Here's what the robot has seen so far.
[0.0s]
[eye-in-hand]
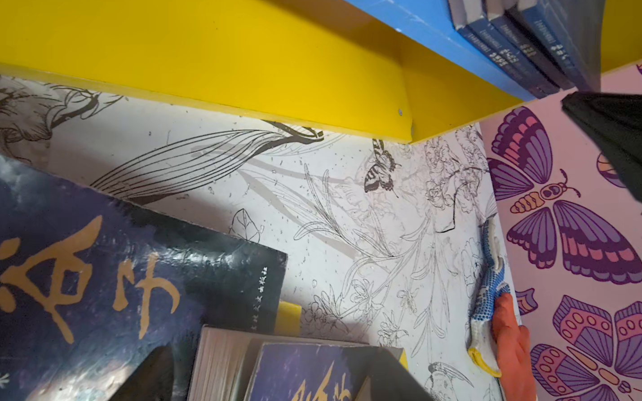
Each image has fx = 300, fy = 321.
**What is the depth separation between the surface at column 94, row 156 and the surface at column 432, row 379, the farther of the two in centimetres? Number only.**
21.0

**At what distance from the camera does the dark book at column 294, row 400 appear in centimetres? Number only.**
16.6

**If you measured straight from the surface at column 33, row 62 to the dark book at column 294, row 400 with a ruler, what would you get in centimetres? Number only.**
23.1

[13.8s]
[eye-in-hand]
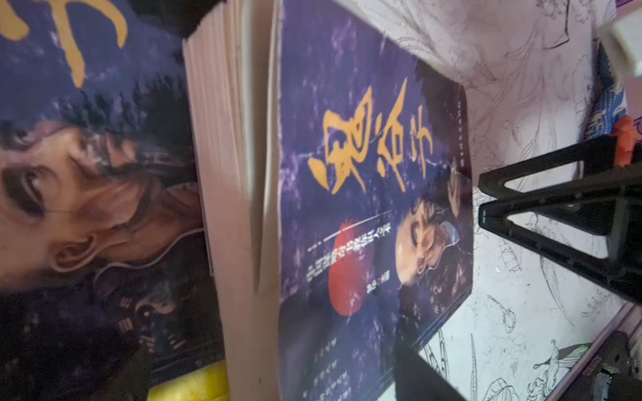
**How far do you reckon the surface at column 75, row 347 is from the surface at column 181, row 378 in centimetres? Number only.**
3.9

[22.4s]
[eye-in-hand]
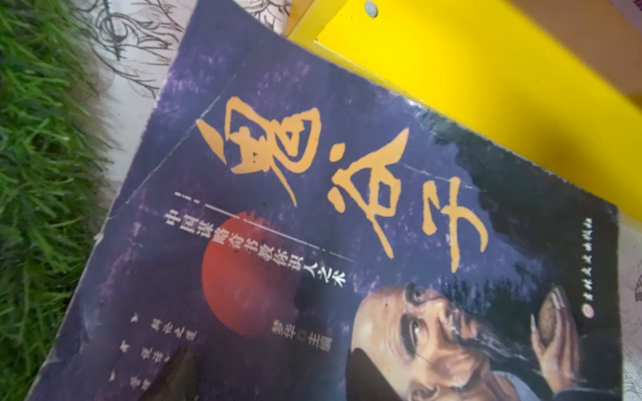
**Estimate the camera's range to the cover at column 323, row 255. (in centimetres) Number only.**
10.6

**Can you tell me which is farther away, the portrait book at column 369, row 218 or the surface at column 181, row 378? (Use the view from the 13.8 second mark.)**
portrait book at column 369, row 218

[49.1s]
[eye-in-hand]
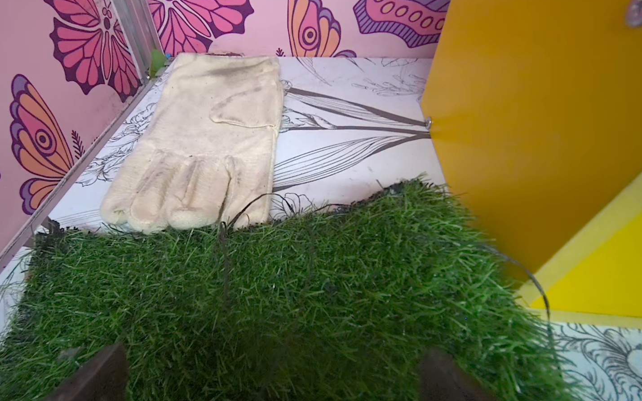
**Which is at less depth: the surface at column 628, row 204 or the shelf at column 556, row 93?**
surface at column 628, row 204

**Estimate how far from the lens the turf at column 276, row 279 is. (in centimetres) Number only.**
16.8

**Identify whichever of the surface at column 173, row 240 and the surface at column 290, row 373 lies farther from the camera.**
surface at column 173, row 240

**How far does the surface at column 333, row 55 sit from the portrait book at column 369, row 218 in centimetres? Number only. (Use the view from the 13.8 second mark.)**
6.3

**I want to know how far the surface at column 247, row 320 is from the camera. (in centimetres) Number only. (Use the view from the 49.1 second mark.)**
15.3

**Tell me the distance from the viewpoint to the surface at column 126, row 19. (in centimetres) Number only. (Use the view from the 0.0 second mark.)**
18.6

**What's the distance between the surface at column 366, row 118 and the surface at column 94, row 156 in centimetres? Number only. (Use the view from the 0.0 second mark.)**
28.5

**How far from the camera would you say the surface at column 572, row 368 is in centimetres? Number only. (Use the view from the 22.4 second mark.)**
14.3

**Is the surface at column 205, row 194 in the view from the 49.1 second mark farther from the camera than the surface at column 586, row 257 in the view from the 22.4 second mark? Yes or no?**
yes

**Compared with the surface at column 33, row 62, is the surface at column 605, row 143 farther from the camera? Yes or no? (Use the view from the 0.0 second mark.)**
yes

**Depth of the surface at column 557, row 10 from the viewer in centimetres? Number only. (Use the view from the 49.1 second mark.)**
14.6

